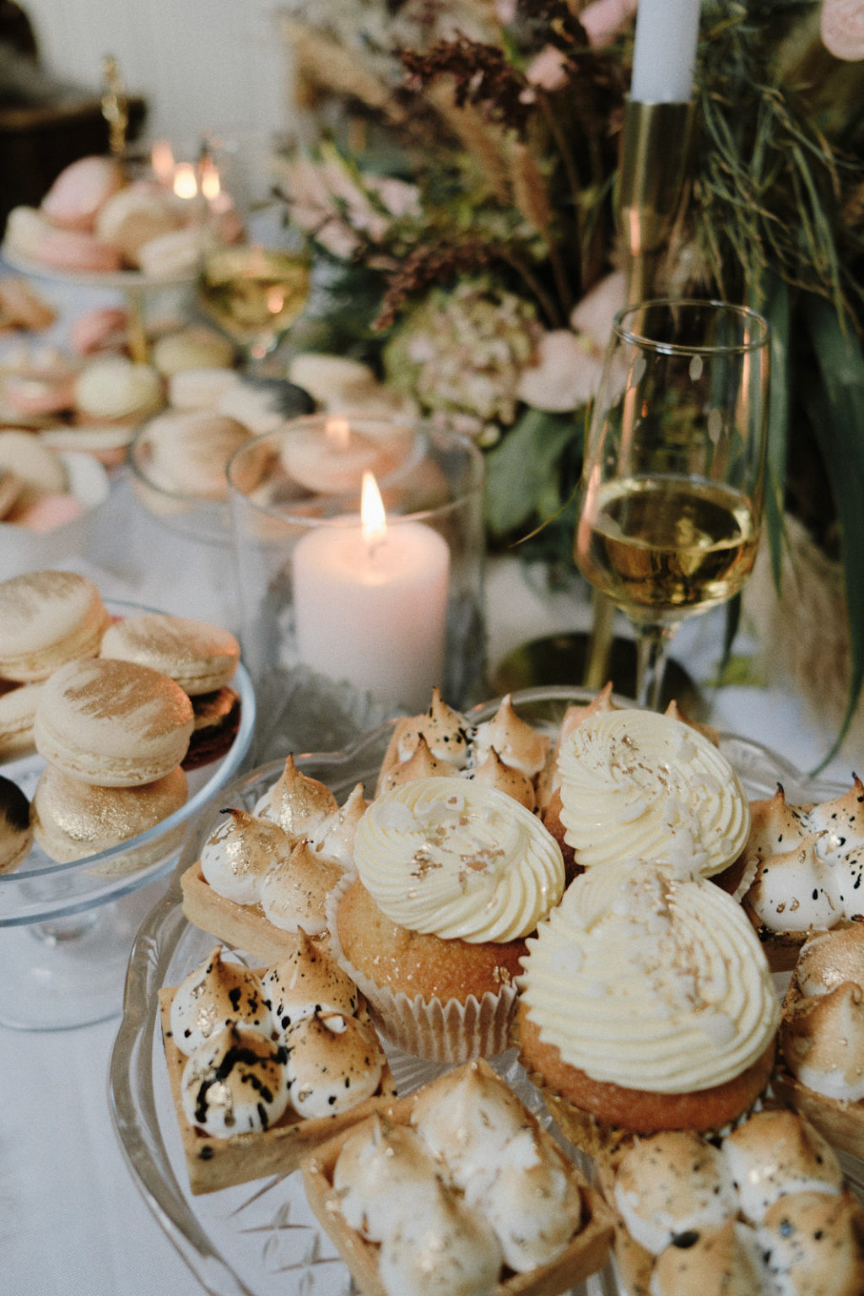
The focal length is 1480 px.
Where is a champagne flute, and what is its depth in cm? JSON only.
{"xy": [675, 469], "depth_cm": 57.6}
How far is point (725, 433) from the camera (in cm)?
54.3
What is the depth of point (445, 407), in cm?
71.0
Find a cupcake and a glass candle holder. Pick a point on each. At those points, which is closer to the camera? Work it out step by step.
Cupcake: at (646, 1006), depth ≈ 40.6 cm
Glass candle holder: at (358, 573), depth ≈ 60.6 cm
Comparison: 40.6 < 60.6
Closer: cupcake
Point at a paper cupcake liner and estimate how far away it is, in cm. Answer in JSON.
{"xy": [429, 1015], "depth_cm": 44.8}
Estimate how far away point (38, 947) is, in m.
0.543
